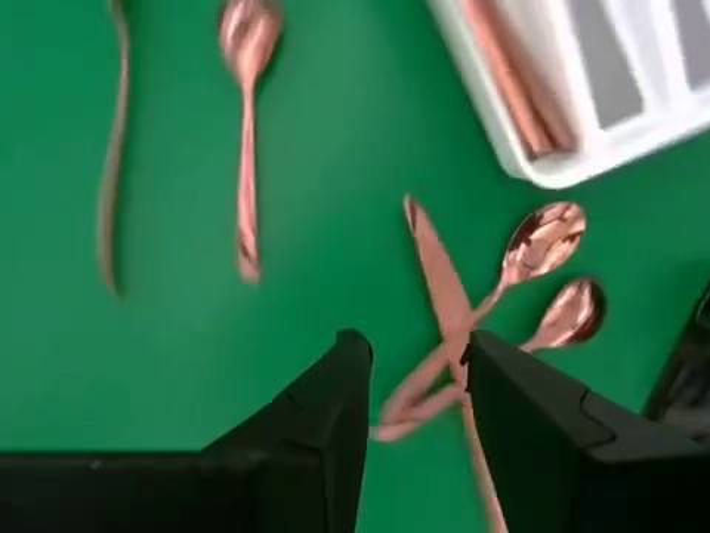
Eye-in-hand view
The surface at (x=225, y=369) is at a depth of 10.6 in.
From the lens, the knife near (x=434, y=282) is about 10.9 in away.
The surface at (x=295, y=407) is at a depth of 2.7 in.
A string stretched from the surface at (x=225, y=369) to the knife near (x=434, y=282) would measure 5.0 in.
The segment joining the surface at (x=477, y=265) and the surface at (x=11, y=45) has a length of 11.0 in.
